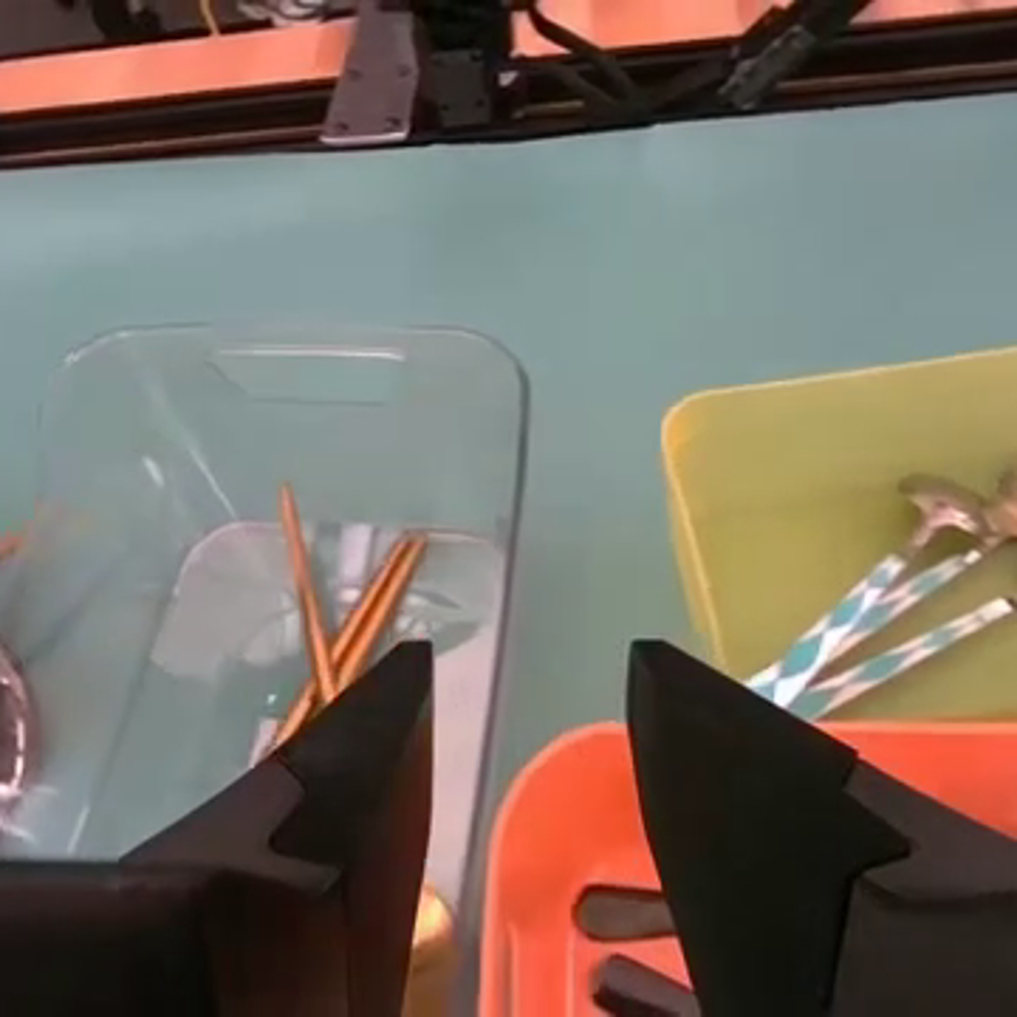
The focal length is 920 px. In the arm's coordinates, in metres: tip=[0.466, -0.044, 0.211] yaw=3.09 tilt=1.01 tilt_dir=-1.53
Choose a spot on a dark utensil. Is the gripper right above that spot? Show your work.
Dark utensil: at (620, 913)
Spot straight below the gripper: (574, 1004)
Offset right in the picture ≈ 0.017 m
Offset up in the picture ≈ 0.024 m
Picture right, in the arm's axes = (cos(yaw), sin(yaw)) = (cos(3.09), sin(3.09)) = (-0.999, 0.052)
Picture up, in the arm's axes = (-sin(yaw), cos(yaw)) = (-0.052, -0.999)
Move = offset right · picture right + offset up · picture up = 0.017 · (-0.999, 0.052) + 0.024 · (-0.052, -0.999) = (-0.018, -0.023) m
Goal = tip + move = (0.466, -0.044) + (-0.018, -0.023) = (0.448, -0.067) m
Distance to move = √((-0.018)² + (-0.023)²) = 0.029 m
Lined up (within 0.02 m)? 0.029 ≥ 0.02, so no
